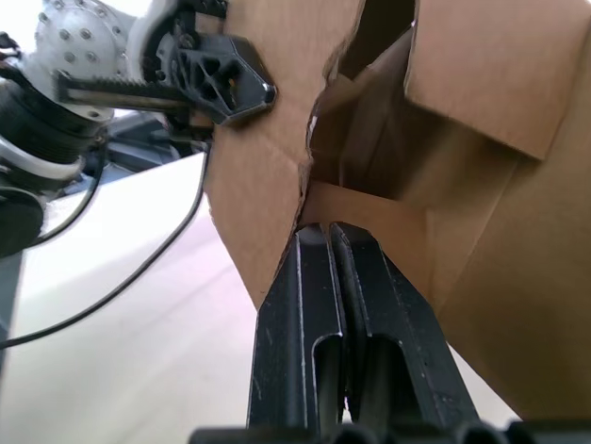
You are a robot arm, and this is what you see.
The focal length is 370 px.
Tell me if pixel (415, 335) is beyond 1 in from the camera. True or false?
True
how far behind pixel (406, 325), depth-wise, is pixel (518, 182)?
~1.3 in
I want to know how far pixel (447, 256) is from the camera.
~4.5 in
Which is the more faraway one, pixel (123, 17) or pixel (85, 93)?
Pixel (123, 17)
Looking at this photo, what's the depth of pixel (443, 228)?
~4.7 in
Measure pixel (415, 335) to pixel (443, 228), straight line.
~2.6 in
